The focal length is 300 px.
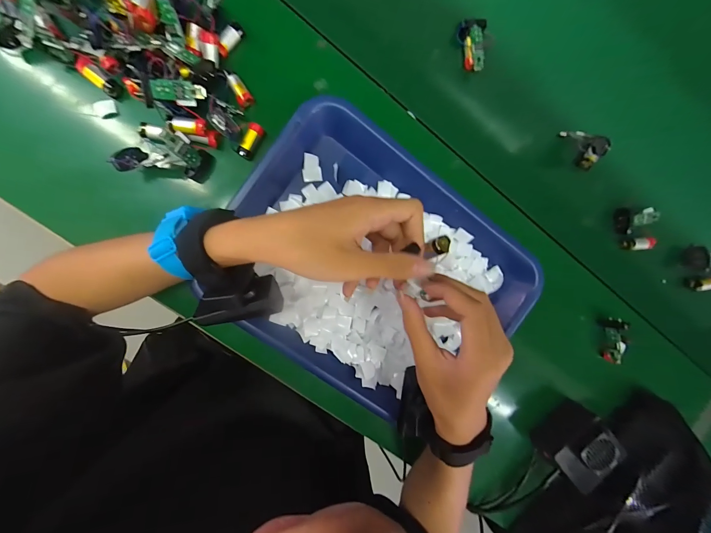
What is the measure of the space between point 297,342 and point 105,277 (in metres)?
0.182

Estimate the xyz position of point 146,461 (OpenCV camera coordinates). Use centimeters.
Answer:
(-19.4, 18.1, 28.1)

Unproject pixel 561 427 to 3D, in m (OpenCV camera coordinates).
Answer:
(0.258, 0.201, 0.379)

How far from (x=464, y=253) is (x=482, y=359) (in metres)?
0.174

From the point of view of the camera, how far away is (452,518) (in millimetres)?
321

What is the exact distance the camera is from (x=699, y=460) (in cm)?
37.1

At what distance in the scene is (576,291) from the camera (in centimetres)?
50.5

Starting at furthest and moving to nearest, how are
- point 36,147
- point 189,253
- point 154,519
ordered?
1. point 36,147
2. point 154,519
3. point 189,253

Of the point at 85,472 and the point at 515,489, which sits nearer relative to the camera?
the point at 85,472

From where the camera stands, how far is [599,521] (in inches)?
14.34

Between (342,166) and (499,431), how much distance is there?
41.4 cm

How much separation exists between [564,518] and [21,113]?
79.9 cm

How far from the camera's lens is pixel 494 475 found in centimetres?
41.7

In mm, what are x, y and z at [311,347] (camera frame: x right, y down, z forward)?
(-50, 90, 338)

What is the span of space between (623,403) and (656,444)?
5.1 centimetres

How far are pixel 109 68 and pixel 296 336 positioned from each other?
0.328 m

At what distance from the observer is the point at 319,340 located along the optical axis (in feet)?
1.119

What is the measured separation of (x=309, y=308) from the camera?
1.107ft

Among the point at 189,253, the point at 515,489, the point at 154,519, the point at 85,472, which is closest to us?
the point at 189,253

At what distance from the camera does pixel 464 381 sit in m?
0.228

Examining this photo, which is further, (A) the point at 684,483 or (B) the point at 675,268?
(B) the point at 675,268

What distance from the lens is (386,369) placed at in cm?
36.4

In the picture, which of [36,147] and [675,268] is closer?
[36,147]
